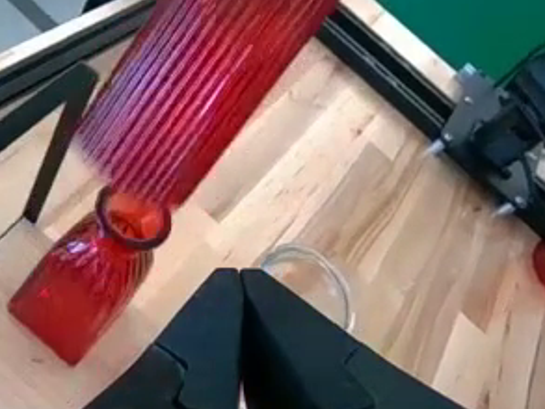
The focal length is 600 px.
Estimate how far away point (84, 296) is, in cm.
30.3
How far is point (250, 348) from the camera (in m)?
0.09
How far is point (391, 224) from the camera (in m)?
0.60
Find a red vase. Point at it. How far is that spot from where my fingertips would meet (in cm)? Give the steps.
Where the fingertips would meet: at (245, 296), depth ~ 11.0 cm
Red vase: at (77, 290), depth ~ 30.2 cm
Ahead = object depth - fingertip depth = 30.2 - 11.0 = 19.2 cm
Right of the fingertips ~ -6.6 cm
Down from the fingertips ~ 3.1 cm
Straight-line distance = sqrt(ahead**2 + right**2 + down**2) = sqrt(19.2**2 + (-6.6)**2 + 3.1**2) = 20.5 cm
